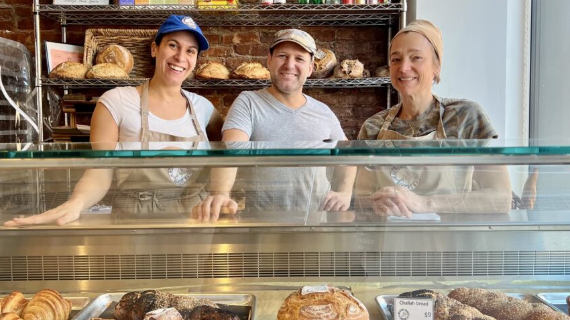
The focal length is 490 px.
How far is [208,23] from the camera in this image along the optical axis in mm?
3976

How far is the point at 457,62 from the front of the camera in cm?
364

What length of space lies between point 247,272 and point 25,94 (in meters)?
3.01

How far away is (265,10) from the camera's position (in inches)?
146

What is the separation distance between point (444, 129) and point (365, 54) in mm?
2187

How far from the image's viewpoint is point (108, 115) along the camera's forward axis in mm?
2263

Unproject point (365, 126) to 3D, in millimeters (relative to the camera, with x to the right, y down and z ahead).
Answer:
(354, -147, 2174)

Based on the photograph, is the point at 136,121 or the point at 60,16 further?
the point at 60,16

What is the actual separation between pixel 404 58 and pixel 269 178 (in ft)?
3.19

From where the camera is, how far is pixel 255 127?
7.76ft

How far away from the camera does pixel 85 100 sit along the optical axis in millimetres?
3799

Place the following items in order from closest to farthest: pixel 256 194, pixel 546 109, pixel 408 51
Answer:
pixel 256 194 < pixel 408 51 < pixel 546 109

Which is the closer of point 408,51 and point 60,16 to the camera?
point 408,51

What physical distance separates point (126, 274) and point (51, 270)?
0.72 ft

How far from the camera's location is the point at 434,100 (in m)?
2.10

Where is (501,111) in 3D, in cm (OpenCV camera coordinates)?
(160, -36, 367)

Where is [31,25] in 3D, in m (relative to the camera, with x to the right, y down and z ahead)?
(-2.04, -1.08, 3.99)

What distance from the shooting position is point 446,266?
56.7 inches

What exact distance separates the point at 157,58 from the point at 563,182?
179 cm

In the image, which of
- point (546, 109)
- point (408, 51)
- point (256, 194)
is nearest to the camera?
point (256, 194)

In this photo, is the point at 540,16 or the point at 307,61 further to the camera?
the point at 540,16

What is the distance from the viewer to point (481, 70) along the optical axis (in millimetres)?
3651

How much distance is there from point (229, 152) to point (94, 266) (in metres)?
0.65
